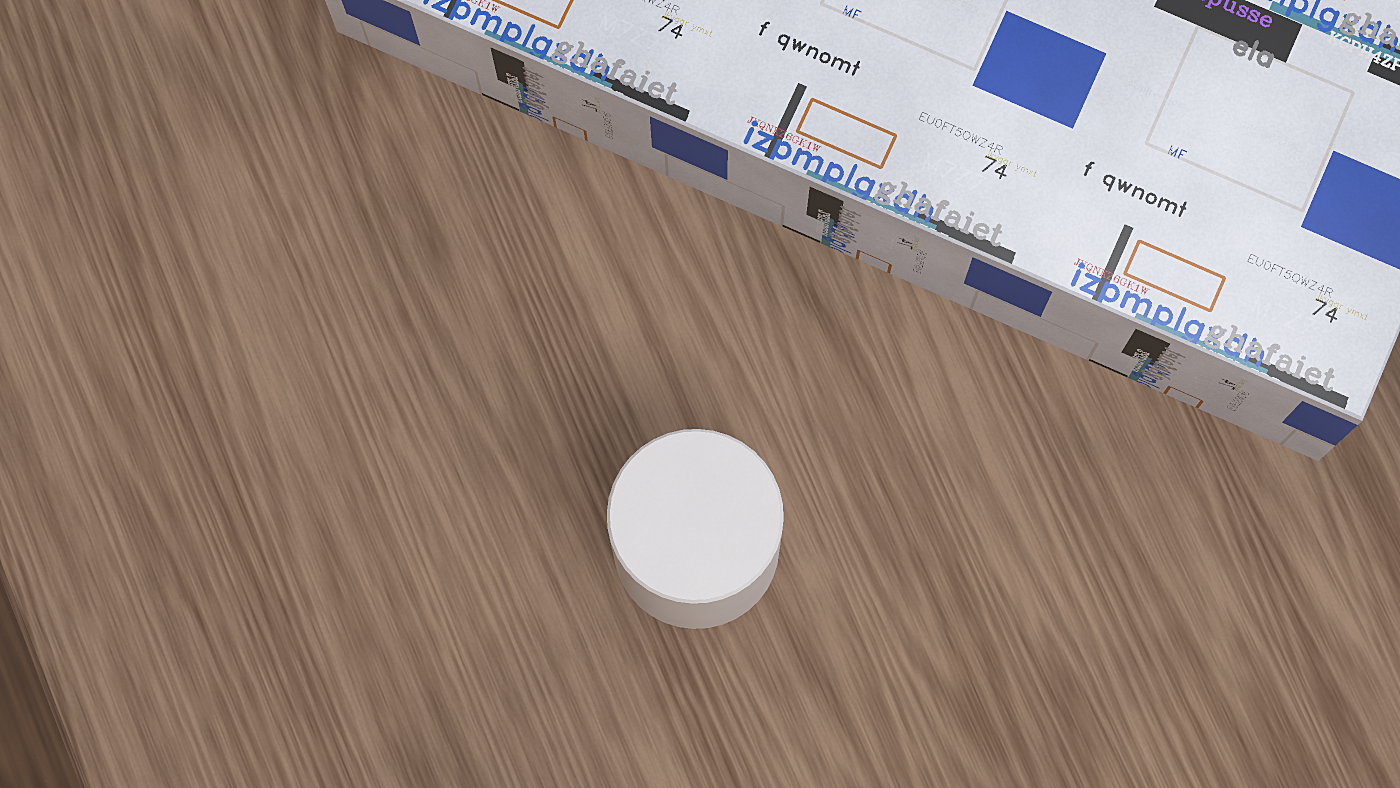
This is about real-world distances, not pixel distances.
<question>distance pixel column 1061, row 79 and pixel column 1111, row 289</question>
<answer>Roughly 5.7 cm.</answer>
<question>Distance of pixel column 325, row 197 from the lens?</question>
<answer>Roughly 82.5 cm.</answer>
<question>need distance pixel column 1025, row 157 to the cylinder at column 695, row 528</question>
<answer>Roughly 12.8 cm.</answer>
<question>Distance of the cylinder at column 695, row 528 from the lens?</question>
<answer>Roughly 75.3 cm.</answer>
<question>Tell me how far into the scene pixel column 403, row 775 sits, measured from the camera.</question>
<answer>Roughly 79.2 cm.</answer>
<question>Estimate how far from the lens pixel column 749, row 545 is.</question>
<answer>Roughly 75.2 cm.</answer>
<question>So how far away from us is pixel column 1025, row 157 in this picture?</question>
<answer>Roughly 76.7 cm.</answer>
